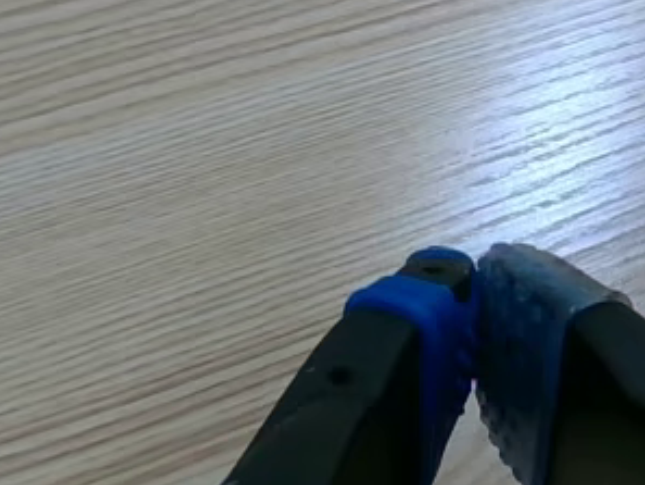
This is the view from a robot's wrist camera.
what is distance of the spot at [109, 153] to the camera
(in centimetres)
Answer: 20.0
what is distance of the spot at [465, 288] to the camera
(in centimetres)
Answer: 11.6
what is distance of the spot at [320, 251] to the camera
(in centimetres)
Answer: 18.4
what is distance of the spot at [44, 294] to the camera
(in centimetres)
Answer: 18.2
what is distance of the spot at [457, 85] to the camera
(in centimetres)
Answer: 20.6
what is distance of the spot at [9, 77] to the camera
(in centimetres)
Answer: 21.2
